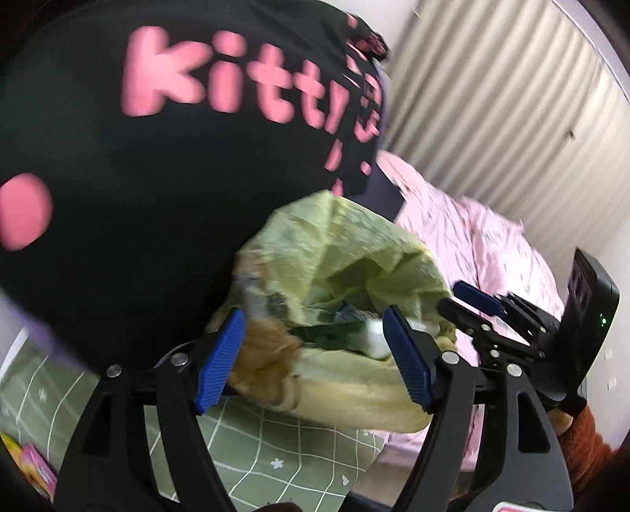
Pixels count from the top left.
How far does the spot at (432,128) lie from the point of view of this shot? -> It's roughly 1.475 m from the lens.
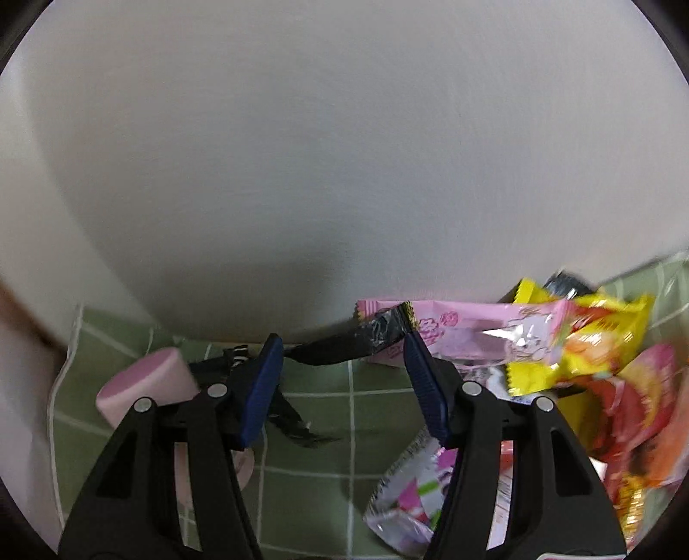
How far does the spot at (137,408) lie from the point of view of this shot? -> It's roughly 0.064 m from the lens.
